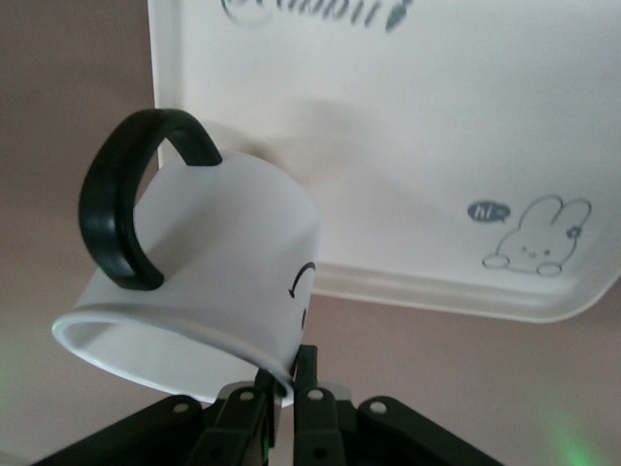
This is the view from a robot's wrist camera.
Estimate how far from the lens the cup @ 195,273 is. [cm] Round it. 12
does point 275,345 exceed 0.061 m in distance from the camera Yes
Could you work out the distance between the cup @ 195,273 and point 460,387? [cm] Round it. 32
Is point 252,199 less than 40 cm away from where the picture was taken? Yes
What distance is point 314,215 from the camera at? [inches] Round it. 7
